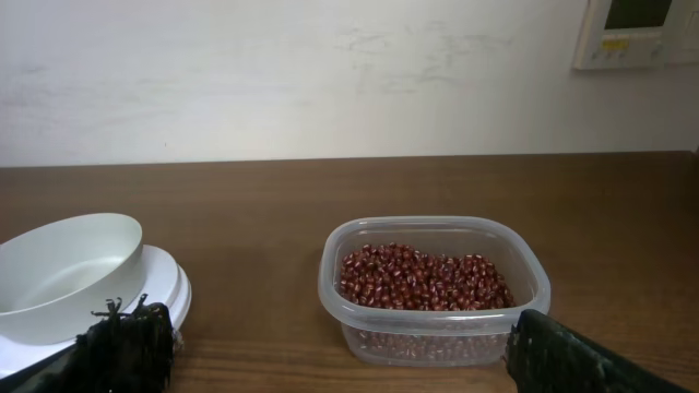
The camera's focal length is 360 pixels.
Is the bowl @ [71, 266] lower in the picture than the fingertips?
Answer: No.
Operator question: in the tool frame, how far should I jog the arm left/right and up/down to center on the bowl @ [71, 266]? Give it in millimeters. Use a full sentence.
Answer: It's 252 millimetres left and 120 millimetres down in the gripper's frame.
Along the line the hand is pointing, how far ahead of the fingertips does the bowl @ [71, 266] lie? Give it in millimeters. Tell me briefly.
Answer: 190 millimetres in the pointing direction.
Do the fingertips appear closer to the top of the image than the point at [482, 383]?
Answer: Yes.
